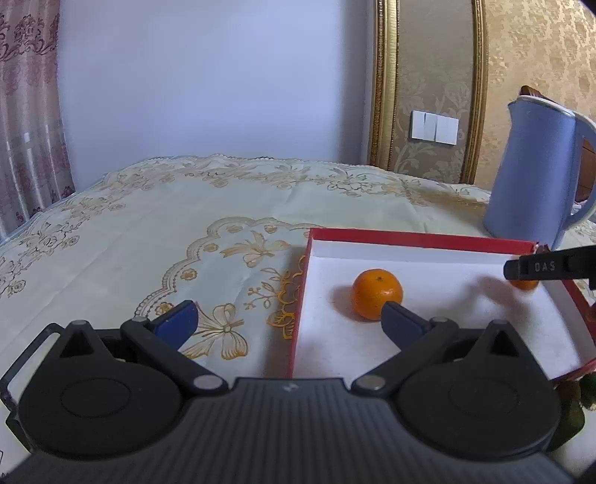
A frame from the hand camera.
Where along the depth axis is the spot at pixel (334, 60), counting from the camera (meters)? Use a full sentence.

The range from the camera to the spot at pixel (334, 60) is 0.753 m.

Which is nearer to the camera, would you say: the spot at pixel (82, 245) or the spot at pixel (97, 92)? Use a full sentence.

Of the spot at pixel (97, 92) and the spot at pixel (82, 245), the one nearer the lens is the spot at pixel (82, 245).

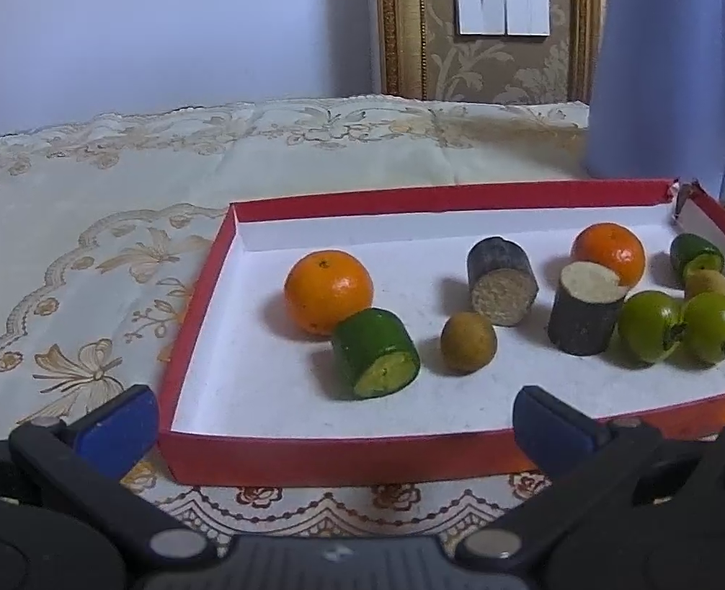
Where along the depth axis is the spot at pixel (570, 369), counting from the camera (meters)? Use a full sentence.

The range from the camera to the spot at pixel (570, 369) is 0.243 m.

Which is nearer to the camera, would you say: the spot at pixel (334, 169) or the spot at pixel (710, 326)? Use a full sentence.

Of the spot at pixel (710, 326) and the spot at pixel (334, 169), the one nearer the lens is the spot at pixel (710, 326).

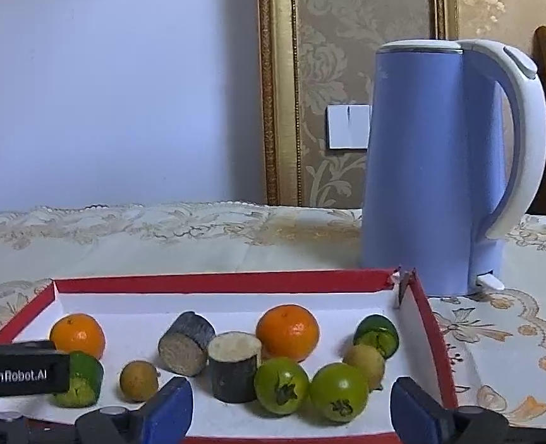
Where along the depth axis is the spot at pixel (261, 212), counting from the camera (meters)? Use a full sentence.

The range from the camera to the spot at pixel (261, 212) is 0.704 m.

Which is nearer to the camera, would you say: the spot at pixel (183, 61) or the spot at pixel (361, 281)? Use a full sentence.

Of the spot at pixel (361, 281) and the spot at pixel (183, 61), the one nearer the lens is the spot at pixel (361, 281).

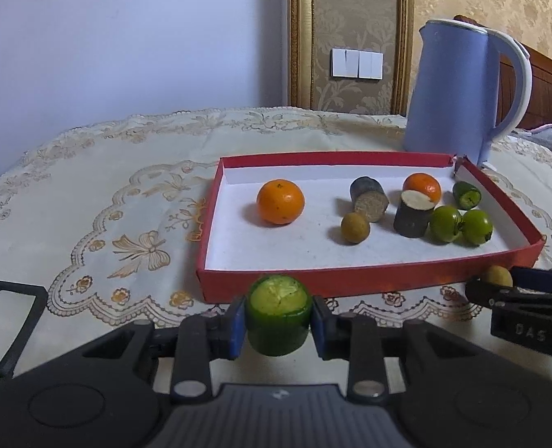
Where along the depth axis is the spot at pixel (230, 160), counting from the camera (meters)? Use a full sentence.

The range from the camera to the spot at pixel (230, 160) is 0.345 m.

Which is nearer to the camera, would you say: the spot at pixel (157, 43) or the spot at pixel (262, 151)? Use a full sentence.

Of the spot at pixel (262, 151) and the spot at pixel (157, 43), the one nearer the lens is the spot at pixel (262, 151).

